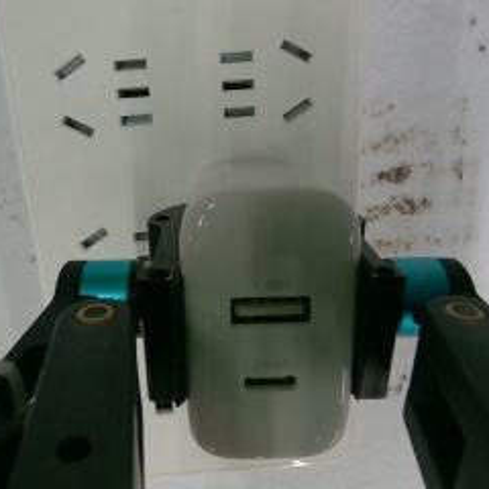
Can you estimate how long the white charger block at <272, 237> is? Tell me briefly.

Estimated 0.054 m.

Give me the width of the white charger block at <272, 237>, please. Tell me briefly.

Around 0.032 m, I'd say.

